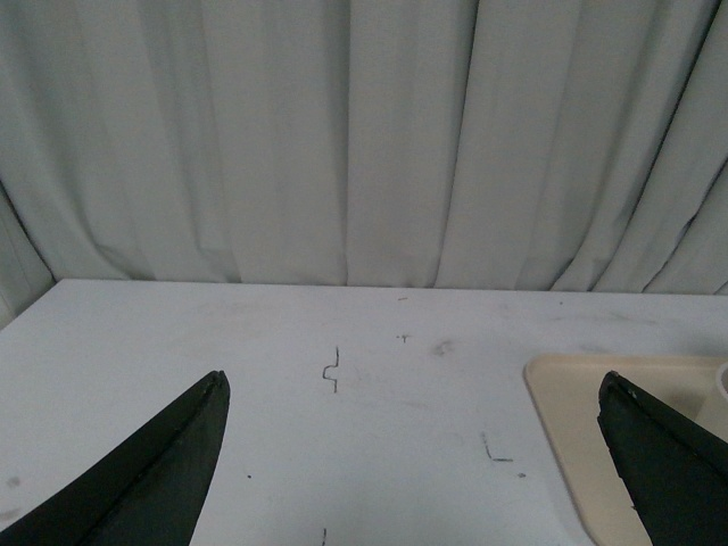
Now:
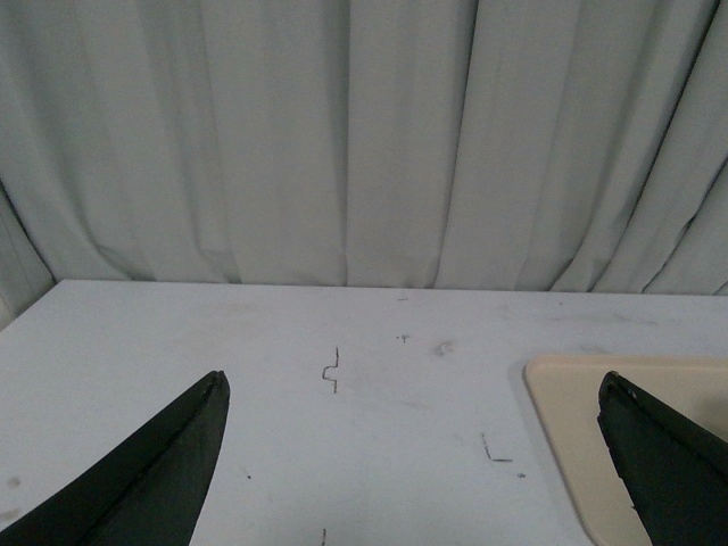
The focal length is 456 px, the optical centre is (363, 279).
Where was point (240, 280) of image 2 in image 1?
[240, 279]
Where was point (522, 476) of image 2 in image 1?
[523, 475]
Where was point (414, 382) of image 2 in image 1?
[414, 382]
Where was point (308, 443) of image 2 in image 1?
[309, 442]
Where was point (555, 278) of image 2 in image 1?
[555, 277]
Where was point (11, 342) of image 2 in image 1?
[11, 342]
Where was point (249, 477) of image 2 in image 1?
[249, 476]
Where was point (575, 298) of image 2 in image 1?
[575, 298]
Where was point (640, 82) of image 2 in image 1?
[641, 81]
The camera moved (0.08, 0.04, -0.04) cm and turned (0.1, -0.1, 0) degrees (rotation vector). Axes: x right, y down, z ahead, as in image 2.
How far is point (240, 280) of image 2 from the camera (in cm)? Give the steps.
Same point in image 1: (240, 279)
Lens distortion: small
With the camera's turn undone = (240, 279) rotated by (-0.1, 0.1, 0) degrees = (241, 280)
Shift in x = 241 − 240 = 1 px, too small to triangulate
Depth by eye ≈ 61.4 cm
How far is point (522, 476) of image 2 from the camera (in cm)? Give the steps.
Same point in image 1: (523, 475)
Lens distortion: small
With the camera's turn undone = (523, 475) rotated by (-0.1, 0.1, 0) degrees = (524, 476)
Shift in x = 524 − 522 = 2 px, too small to triangulate
Depth by eye ≈ 37.5 cm
